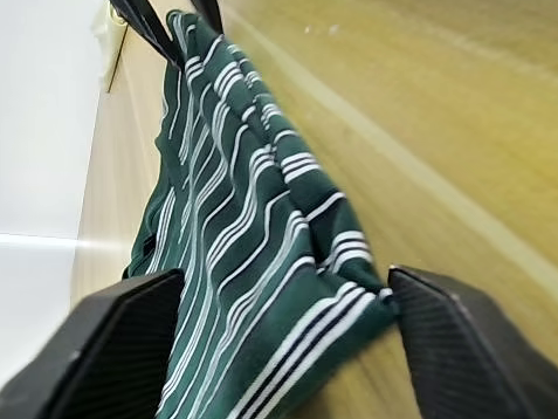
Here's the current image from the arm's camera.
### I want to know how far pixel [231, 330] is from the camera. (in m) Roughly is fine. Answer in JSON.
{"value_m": 0.14}

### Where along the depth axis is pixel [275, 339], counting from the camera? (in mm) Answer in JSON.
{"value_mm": 114}

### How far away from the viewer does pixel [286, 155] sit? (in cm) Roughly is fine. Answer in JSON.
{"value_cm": 15}

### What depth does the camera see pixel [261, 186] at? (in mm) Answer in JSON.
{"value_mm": 150}

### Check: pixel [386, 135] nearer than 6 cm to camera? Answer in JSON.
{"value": false}

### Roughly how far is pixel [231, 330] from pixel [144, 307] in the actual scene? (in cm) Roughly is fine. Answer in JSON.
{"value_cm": 7}

